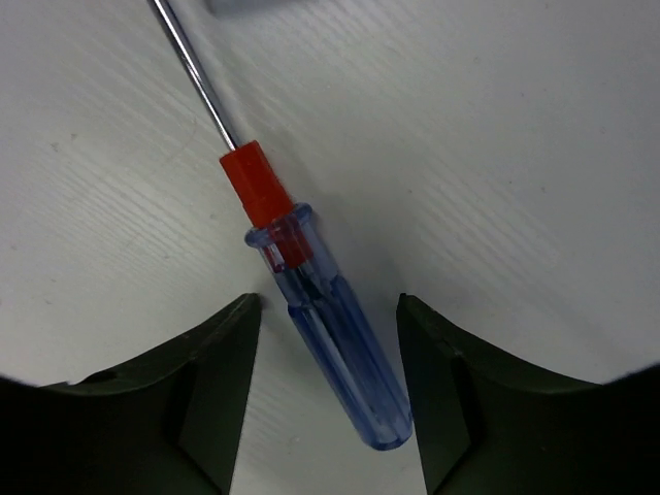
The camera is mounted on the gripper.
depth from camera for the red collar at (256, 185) approximately 12.3 centimetres
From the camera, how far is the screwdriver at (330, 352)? approximately 13.6 centimetres
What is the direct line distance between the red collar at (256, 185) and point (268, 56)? approximately 4.2 centimetres
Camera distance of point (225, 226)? approximately 14.4 centimetres
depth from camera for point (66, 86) approximately 13.2 centimetres
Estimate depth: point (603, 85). approximately 12.8 centimetres
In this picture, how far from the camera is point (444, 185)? approximately 13.8 centimetres
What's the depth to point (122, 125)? approximately 13.6 centimetres
